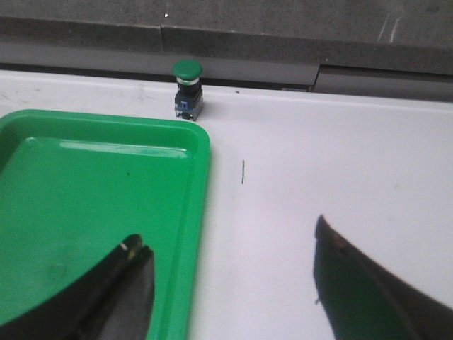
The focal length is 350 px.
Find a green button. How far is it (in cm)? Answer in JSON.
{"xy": [187, 69], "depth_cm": 43.8}
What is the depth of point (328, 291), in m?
0.100
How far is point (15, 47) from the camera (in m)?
0.507
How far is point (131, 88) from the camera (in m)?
0.523
